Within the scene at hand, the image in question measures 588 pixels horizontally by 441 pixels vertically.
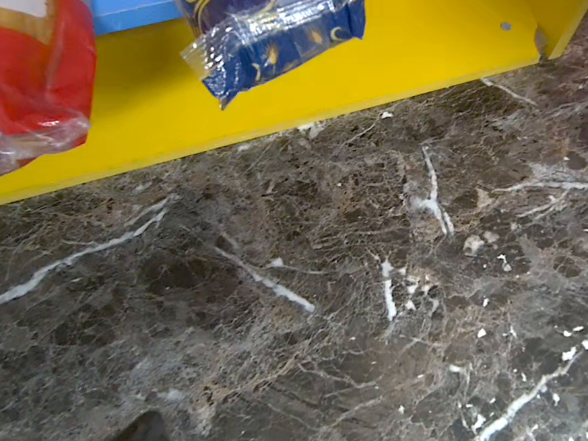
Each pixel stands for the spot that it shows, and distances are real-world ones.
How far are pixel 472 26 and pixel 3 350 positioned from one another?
41.6 cm

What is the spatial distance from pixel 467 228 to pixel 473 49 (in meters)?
0.152

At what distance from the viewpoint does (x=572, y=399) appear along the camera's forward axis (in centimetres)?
27.9

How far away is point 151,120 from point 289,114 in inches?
4.23

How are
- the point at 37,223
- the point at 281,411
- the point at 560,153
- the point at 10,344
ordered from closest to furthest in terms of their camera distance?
the point at 281,411 → the point at 560,153 → the point at 10,344 → the point at 37,223

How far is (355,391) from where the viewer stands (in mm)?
306

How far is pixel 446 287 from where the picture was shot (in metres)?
0.315

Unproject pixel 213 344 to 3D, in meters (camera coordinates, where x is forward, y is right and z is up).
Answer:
(0.332, -0.050, -0.076)

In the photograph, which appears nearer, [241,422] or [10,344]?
[241,422]

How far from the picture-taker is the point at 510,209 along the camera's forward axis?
324 millimetres

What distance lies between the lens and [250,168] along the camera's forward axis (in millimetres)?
370

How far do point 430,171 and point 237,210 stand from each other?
15.0 cm

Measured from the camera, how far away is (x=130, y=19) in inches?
9.92

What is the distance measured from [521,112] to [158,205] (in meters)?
0.298

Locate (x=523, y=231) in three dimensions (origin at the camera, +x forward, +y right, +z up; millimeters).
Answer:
(317, 172, -8)

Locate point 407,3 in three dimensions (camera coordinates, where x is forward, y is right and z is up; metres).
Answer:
(0.386, 0.103, 0.185)

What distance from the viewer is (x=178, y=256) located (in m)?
0.355

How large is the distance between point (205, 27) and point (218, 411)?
0.731 feet

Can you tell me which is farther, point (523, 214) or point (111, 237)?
point (111, 237)

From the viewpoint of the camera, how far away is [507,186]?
1.082ft

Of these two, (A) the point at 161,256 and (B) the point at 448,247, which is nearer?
(B) the point at 448,247

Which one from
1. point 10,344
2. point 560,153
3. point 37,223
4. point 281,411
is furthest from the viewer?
point 37,223

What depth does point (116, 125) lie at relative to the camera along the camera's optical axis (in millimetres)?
389
